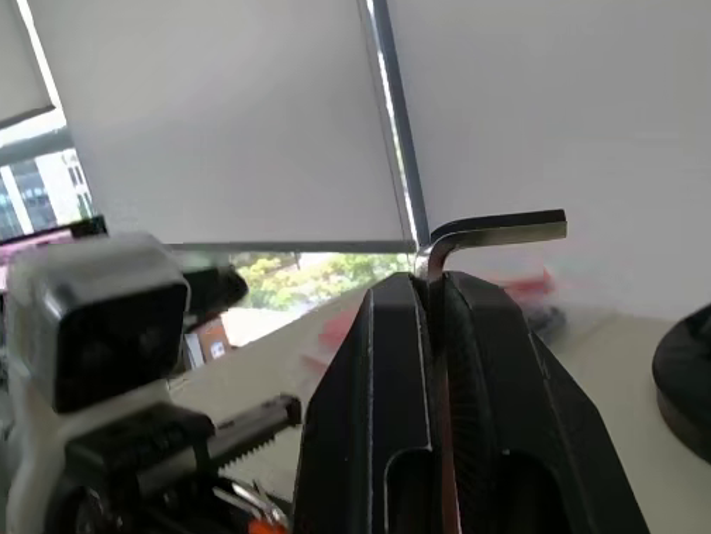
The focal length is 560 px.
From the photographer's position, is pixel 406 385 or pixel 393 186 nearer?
pixel 406 385

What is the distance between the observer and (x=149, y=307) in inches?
6.66

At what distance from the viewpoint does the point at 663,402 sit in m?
0.441

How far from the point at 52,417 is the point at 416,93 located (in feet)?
2.558

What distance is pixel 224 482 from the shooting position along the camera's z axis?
18.7 centimetres

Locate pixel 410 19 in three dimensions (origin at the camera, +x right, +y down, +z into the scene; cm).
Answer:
(8.1, -36.6, 81.9)

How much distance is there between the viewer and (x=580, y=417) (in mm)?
64

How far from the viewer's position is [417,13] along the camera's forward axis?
807 millimetres

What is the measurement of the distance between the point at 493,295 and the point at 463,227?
0.073 feet

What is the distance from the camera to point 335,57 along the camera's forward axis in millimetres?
929

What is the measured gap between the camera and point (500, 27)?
72.3 cm

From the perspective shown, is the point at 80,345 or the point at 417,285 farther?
the point at 80,345

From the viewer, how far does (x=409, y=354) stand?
71mm

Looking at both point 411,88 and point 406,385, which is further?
point 411,88

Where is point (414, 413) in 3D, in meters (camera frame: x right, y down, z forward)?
(0.007, 0.016, 0.063)

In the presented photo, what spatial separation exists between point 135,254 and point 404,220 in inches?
31.94

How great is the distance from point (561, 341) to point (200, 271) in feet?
1.679

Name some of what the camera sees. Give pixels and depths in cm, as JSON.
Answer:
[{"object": "loose hex key", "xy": [485, 237], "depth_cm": 10.2}]
